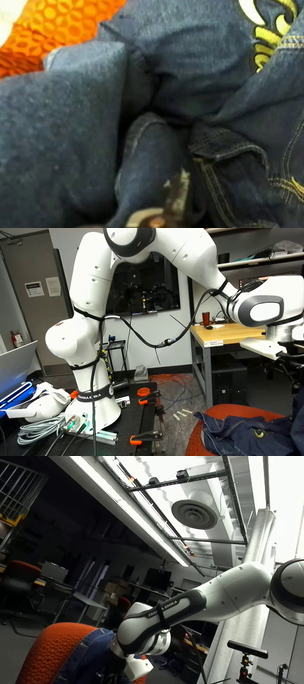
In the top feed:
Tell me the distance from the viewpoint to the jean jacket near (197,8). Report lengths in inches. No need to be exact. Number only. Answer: 12
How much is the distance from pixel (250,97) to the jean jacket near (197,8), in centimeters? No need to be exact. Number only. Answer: 9
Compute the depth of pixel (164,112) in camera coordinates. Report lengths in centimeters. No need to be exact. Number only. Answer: 34
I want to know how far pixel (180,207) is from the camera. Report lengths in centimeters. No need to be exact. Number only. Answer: 13
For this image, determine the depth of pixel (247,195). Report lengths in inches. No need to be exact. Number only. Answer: 11
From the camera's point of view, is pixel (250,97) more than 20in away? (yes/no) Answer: no
